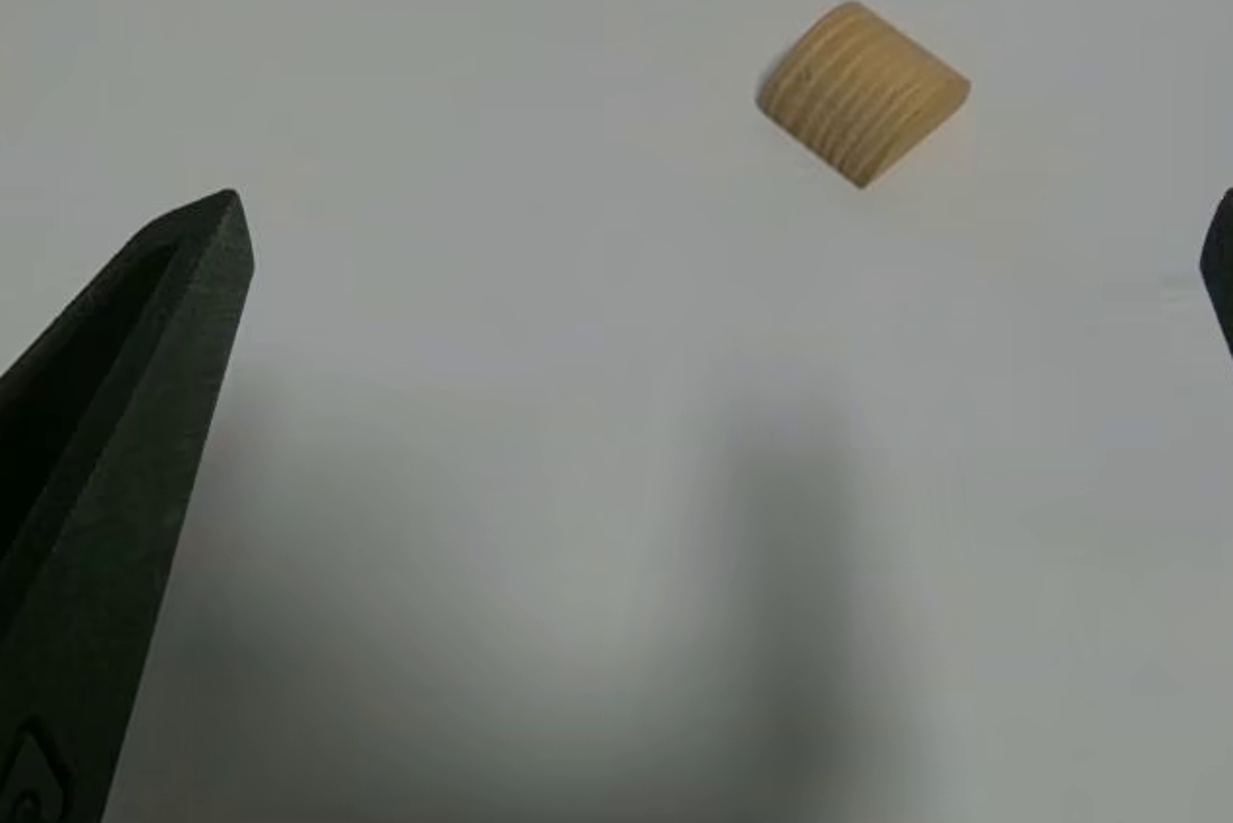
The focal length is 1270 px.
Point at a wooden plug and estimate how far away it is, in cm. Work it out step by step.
Position in the image: (860, 93)
Edge pixels: (795, 43), (922, 141)
Apparent span = sqrt((922 - 795)^2 + (141 - 43)^2) = 160 px
True span: about 3.3 cm
Depth = focal length * true span / apparent span = 1270 * 3.3 / 160 = 26.2 cm
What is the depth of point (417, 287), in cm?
23.3
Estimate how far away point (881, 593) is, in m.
0.210
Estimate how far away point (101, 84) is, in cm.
25.0
